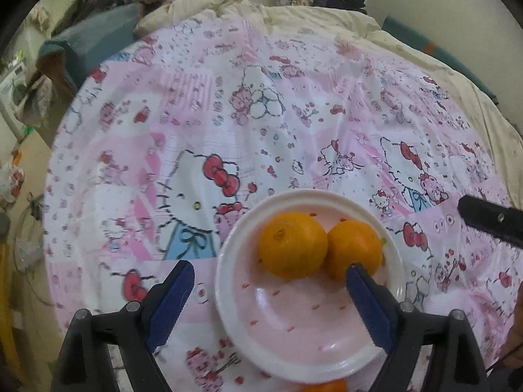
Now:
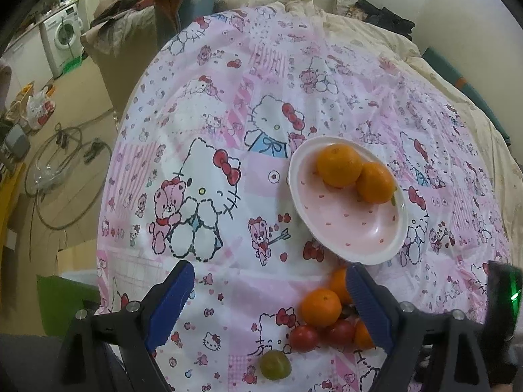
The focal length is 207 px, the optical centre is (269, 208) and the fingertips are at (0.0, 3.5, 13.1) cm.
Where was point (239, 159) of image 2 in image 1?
[154, 276]
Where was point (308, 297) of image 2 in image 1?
out of view
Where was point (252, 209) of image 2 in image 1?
[185, 340]
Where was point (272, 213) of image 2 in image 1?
[211, 340]
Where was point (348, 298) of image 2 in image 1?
out of view
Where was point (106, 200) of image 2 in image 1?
[63, 324]
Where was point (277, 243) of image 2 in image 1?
[228, 369]
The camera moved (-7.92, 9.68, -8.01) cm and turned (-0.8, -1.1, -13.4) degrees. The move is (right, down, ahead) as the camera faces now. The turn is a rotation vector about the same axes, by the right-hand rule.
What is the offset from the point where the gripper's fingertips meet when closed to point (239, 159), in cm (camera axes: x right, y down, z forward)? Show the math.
Match in image 1: (154, 276)
Lens distortion: too large to triangulate
Depth by eye ≈ 24.9 cm
Right of the camera ≈ -3.7 cm
Down from the camera ≈ -6.1 cm
From the fingertips = (right, down, depth) − fingertips = (-3.7, -6.1, 24.9) − (0.0, 3.5, 13.1) = (-3.7, -9.6, 11.8) cm
Is that point where the fingertips would close? no
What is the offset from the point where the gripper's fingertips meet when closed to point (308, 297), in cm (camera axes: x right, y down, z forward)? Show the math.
Match in image 1: out of view, so can't triangulate
Depth by eye ≈ 19.4 cm
Right of the camera ≈ 4.0 cm
Down from the camera ≈ 9.1 cm
From the fingertips = (right, down, depth) − fingertips = (4.0, 9.1, 19.4) − (0.0, 3.5, 13.1) = (4.0, 5.6, 6.3) cm
Is that point where the fingertips would close? no
